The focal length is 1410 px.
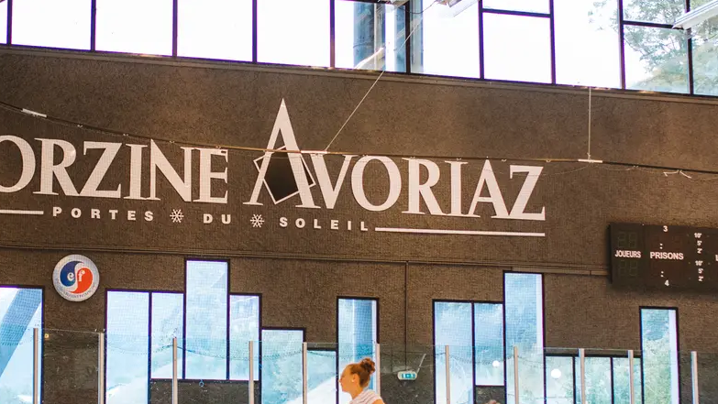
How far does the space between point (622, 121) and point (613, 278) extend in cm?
268

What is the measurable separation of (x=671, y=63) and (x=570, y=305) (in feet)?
15.4

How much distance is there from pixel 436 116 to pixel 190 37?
3.97m

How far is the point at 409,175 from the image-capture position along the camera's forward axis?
21.3m

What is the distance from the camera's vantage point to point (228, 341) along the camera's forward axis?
20.0 metres

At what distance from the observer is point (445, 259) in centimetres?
2119

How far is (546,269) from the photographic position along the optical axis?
21.7 meters

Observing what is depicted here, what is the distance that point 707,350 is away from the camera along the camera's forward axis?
21.9m

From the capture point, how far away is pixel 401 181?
69.7 ft

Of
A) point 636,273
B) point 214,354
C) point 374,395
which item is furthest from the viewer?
point 636,273

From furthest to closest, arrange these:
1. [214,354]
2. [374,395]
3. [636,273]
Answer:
[636,273] > [214,354] > [374,395]

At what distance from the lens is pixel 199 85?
2061cm

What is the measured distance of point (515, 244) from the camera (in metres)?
21.6

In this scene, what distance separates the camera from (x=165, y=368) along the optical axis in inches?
699

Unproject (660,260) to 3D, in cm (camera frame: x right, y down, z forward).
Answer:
(459, 90, 2188)

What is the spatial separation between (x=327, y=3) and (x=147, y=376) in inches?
290

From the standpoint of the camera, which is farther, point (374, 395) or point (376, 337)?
point (376, 337)

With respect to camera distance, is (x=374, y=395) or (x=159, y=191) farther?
(x=159, y=191)

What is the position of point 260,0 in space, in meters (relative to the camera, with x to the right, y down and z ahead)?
(-1.50, -3.06, 21.40)

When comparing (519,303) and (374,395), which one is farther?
(519,303)

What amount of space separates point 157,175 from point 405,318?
4.22 m

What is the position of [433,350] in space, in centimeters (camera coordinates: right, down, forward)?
(96, 193, 1839)

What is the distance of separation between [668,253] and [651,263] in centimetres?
32
